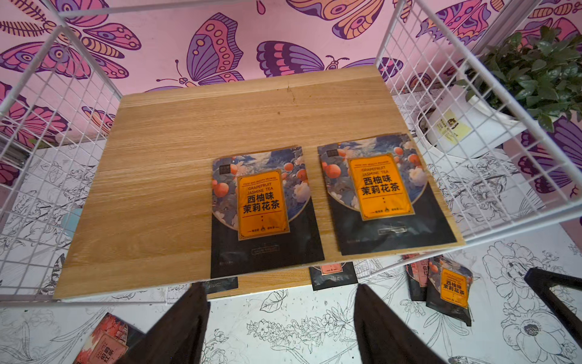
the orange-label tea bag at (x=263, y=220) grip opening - 3.7 centimeters.
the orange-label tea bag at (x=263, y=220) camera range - 15.5 centimeters.
